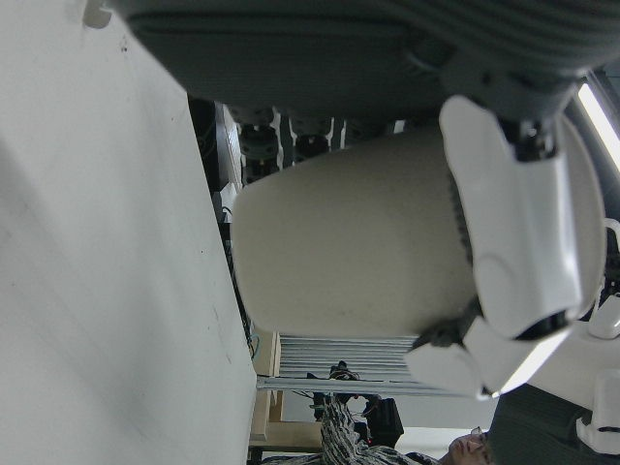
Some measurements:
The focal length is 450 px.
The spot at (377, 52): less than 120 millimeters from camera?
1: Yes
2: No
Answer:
1
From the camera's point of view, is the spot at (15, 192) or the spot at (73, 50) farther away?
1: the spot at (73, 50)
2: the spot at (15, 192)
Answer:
1
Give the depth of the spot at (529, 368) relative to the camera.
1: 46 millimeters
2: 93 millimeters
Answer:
2
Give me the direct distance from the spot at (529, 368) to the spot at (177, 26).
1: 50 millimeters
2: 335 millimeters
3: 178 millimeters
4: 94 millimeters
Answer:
4
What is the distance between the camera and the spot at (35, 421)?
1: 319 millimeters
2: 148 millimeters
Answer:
1
